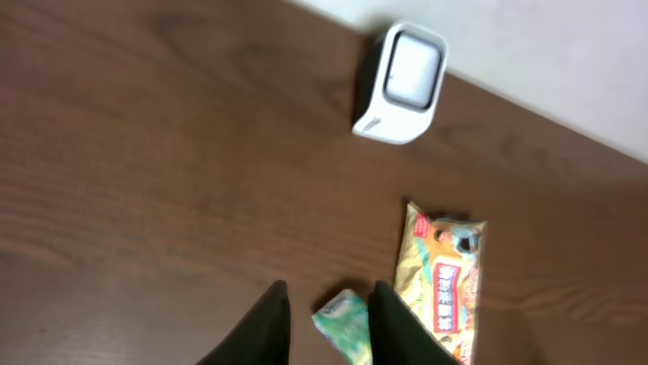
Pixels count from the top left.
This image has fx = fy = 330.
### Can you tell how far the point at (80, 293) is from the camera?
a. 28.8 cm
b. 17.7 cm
a

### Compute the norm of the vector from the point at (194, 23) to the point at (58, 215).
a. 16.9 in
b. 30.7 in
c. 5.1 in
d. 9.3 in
d

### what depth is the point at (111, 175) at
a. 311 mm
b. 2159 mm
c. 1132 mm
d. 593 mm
a

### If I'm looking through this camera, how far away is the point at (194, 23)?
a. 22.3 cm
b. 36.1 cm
b

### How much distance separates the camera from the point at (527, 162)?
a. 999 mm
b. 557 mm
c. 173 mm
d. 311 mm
b

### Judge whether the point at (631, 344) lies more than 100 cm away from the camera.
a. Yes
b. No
b

